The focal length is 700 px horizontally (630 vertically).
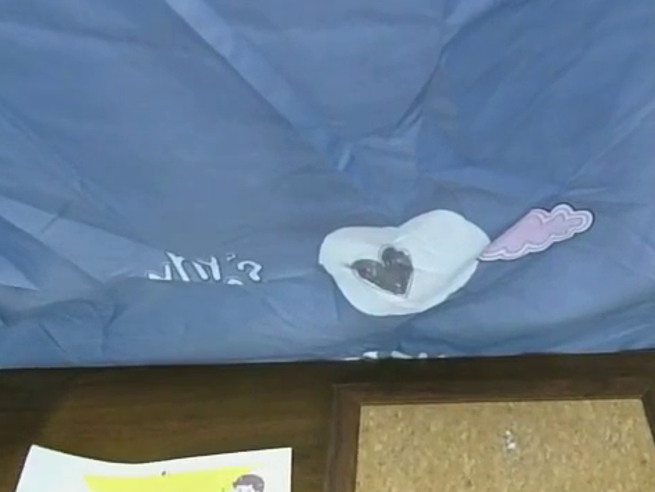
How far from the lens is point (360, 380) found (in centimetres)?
62.7

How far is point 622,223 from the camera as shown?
50.6 cm

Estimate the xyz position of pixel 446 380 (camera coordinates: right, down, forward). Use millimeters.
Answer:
(108, 137, 622)

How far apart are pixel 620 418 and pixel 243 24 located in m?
0.45

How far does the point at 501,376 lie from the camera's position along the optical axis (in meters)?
0.61

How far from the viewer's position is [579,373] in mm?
602

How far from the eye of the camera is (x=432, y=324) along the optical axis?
609 mm

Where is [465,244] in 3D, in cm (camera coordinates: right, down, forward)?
(9.6, -0.2, 47.9)

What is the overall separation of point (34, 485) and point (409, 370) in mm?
314

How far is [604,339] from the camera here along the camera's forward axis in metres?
0.61

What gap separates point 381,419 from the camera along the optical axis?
58.6 centimetres

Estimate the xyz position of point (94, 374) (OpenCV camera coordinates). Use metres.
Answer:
(-0.212, 0.136, 0.692)

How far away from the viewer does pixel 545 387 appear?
23.21 inches

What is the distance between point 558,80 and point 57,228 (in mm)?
312

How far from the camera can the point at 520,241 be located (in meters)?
0.51
